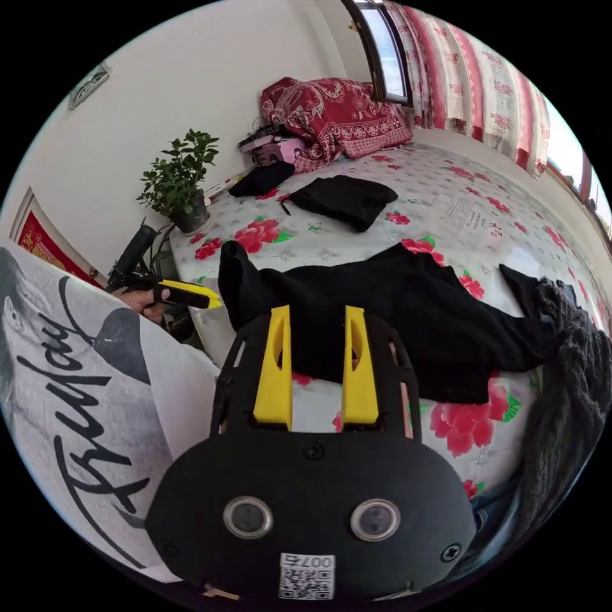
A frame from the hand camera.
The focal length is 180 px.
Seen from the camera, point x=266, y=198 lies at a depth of 79.4 centimetres.
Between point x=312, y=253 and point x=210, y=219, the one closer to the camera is point x=312, y=253.
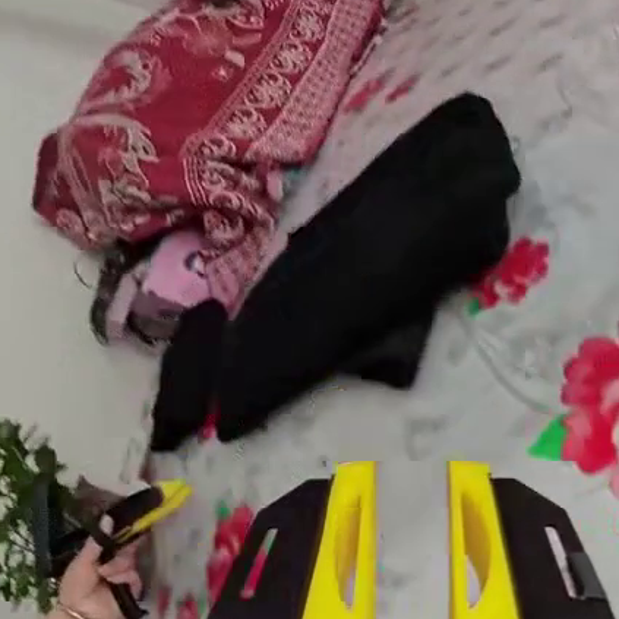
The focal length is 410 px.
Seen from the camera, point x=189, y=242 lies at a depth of 103.2 centimetres.
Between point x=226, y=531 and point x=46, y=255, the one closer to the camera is point x=226, y=531.
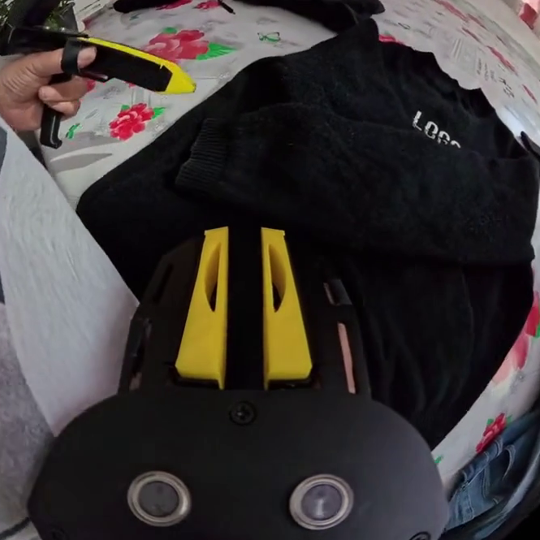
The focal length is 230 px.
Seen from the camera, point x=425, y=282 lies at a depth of 22.9 centimetres.
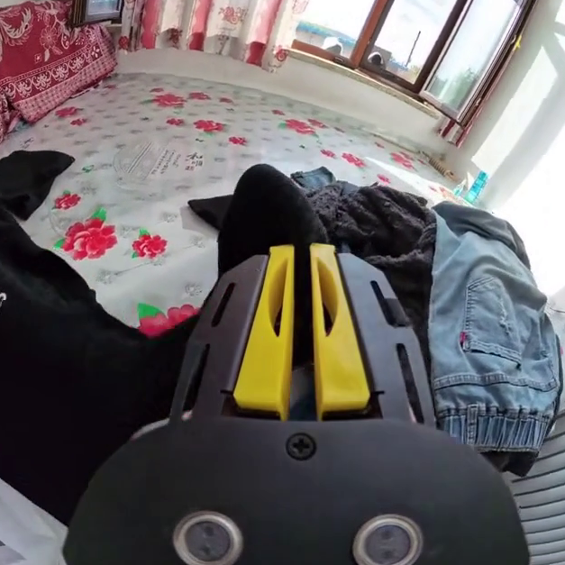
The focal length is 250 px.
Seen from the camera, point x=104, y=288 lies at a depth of 48.7 centimetres.
